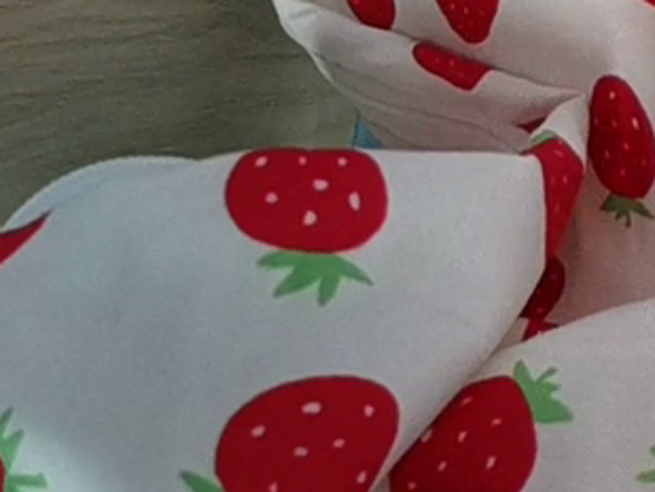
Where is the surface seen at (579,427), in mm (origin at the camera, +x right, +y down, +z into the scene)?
(30, 20, 80)

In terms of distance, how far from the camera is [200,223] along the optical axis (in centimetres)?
9.2

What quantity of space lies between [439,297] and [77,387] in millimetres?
45

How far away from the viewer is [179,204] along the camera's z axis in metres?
0.09

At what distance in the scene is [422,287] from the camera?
0.09 metres

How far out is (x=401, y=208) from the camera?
0.09m

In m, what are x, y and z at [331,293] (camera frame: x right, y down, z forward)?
(0.000, 0.006, 0.087)

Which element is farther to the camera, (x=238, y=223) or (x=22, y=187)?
(x=22, y=187)

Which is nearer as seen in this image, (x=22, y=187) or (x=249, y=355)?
(x=249, y=355)

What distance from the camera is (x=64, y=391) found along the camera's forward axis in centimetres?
8.1

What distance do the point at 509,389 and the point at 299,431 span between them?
26 mm

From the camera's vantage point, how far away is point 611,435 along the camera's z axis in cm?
7.8

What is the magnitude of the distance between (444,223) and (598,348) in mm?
25

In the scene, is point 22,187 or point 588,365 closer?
point 588,365

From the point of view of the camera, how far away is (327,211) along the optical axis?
0.09 m

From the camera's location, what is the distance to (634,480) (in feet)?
0.24

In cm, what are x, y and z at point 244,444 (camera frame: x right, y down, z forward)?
(-0.9, 2.2, 7.9)

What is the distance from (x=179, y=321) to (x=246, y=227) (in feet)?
0.05

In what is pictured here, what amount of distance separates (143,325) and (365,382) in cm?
2.8

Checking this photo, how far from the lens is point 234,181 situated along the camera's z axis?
95 mm
